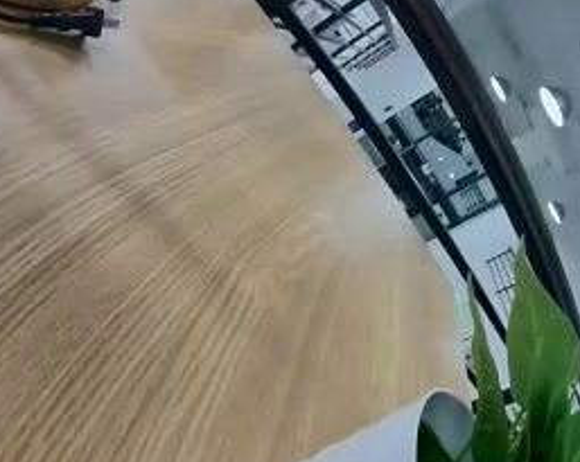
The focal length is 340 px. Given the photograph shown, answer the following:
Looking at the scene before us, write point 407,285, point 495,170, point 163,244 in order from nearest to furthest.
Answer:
point 163,244 → point 407,285 → point 495,170

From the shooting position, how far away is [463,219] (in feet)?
22.70

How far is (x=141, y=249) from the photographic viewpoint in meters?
0.18

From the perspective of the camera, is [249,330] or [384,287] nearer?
[249,330]

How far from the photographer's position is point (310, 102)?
21.95 inches

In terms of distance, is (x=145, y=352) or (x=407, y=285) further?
(x=407, y=285)

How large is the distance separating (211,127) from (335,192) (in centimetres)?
18.7

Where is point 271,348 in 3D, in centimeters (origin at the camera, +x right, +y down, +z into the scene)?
(-1.3, 7.3, 20.9)

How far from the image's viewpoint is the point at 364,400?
9.66 inches

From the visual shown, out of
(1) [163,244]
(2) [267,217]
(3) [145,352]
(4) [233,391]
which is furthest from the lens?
(2) [267,217]

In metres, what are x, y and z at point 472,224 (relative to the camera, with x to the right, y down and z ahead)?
(3.892, -0.268, 6.740)

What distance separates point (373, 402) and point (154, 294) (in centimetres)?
19.2

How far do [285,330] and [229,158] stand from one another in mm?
148

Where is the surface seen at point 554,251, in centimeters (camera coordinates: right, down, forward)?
(66.0, 2.6, 70.2)

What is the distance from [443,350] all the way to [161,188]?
0.42 meters

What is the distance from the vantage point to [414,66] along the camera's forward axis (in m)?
6.46

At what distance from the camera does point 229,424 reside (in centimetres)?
15.6

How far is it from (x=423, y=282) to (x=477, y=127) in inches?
14.42

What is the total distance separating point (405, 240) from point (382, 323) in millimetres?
275

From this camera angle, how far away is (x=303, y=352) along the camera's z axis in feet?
0.75

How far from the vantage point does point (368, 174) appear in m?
0.61

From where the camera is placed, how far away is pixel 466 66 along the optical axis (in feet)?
1.97

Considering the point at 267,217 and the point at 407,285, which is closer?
the point at 267,217
